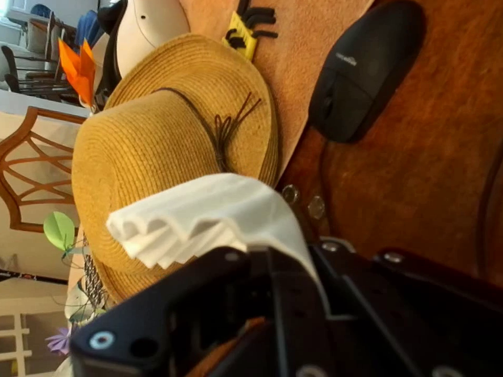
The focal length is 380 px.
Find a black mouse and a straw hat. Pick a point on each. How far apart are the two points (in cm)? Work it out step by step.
Black mouse: at (365, 74), depth ≈ 26.0 cm
Straw hat: at (148, 152), depth ≈ 32.9 cm
Difference in the image plane ≈ 16.5 cm
Depth difference = 32.9 - 26.0 = 6.9 cm
Distance = √(difference in the image plane² + depth difference²) = √(16.5² + 6.9²) = 17.9 cm
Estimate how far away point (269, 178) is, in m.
0.33
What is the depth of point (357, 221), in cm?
28.4
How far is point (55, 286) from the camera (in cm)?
196.3
